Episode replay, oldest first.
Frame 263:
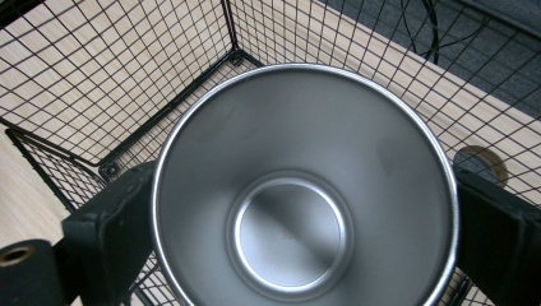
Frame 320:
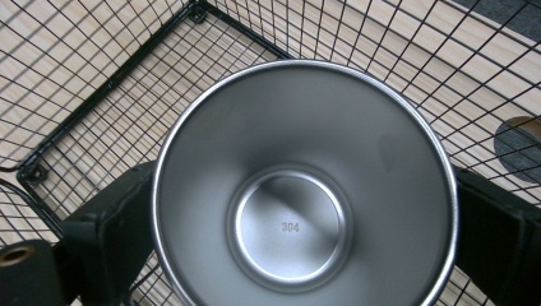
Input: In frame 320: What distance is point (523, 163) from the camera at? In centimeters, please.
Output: Roughly 18.9 cm
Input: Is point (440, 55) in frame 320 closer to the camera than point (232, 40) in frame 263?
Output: Yes
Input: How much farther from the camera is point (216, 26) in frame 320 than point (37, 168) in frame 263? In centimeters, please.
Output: 6.2 cm
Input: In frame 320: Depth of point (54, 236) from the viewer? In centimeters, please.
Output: Roughly 19.5 cm
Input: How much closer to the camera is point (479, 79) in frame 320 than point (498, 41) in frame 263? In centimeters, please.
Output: 73.7 cm
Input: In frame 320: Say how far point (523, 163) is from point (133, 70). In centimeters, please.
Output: Roughly 29.9 cm
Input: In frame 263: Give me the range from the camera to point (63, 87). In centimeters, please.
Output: Roughly 32.1 cm
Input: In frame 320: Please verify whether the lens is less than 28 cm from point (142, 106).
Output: Yes
